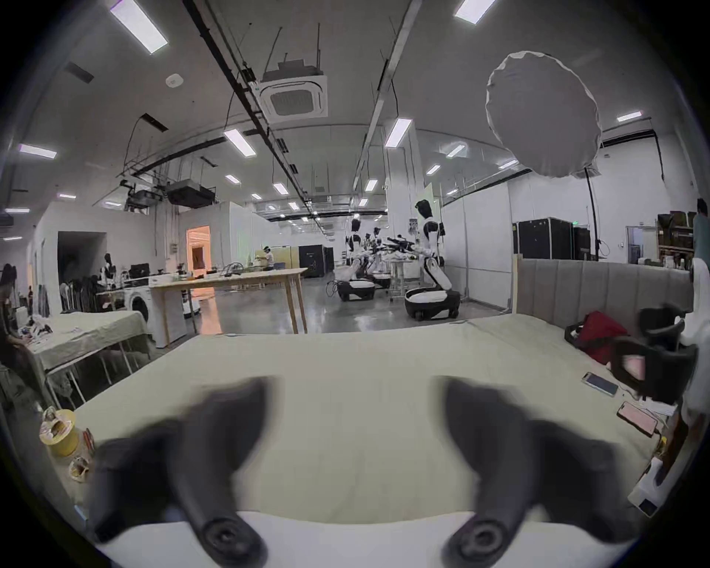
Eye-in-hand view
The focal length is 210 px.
camera-to-surface at (386,319) distance	276 cm.
distance from camera to the surface at (403,348)	83 cm.
the surface at (232,315) z distance from camera	341 cm.
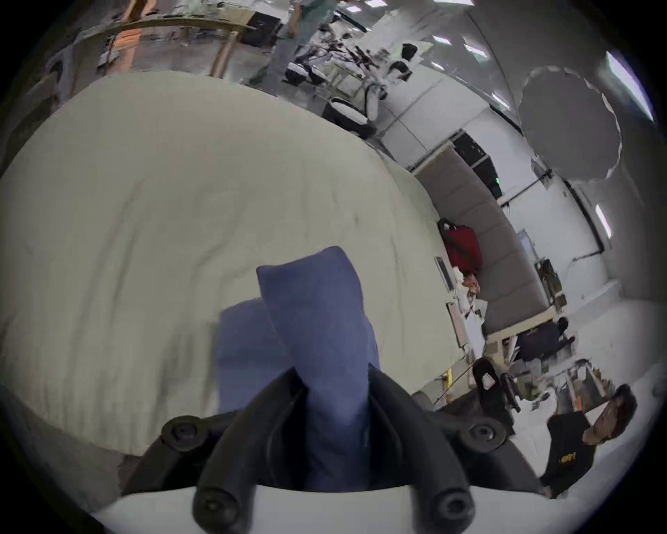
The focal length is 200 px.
camera-to-surface at (402,204) distance	75 cm.
distance from camera to the surface at (169,249)	21 cm.
the surface at (296,242) z distance from camera	34 cm.
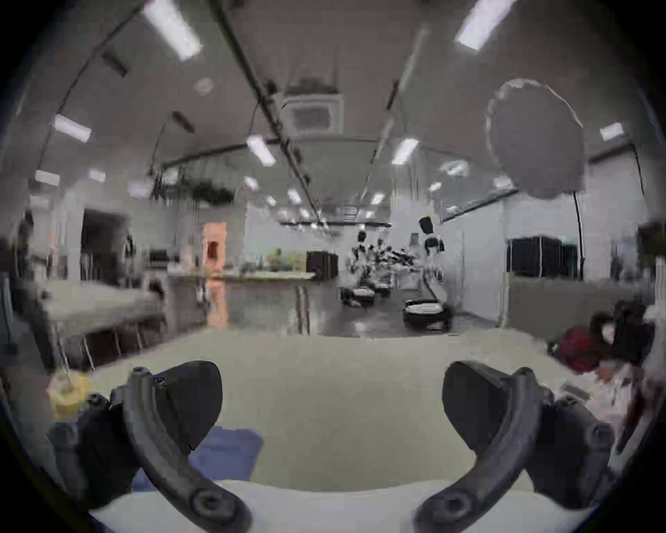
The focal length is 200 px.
camera-to-surface at (487,288) distance	237 cm.
distance from camera to the surface at (439,351)	81 cm.
the surface at (176,312) z distance from camera	191 cm.
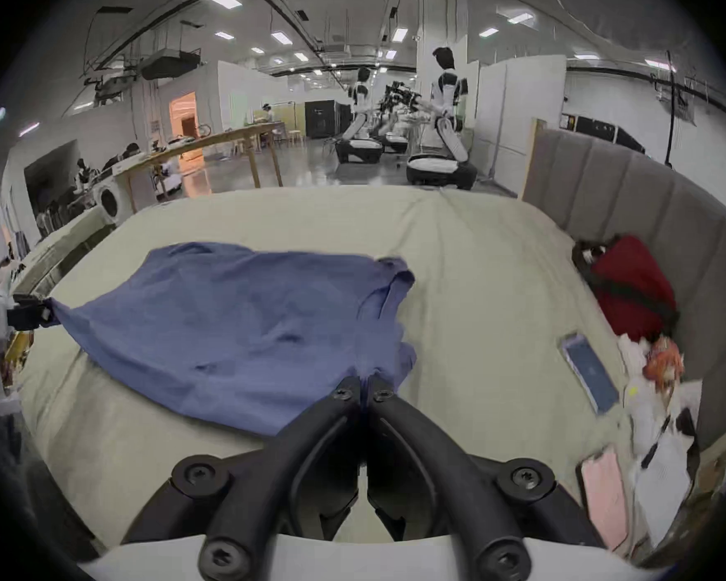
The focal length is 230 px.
camera-to-surface at (401,230) distance	54 cm.
distance from camera to the surface at (358,123)	290 cm.
the surface at (504,161) z distance from camera	227 cm.
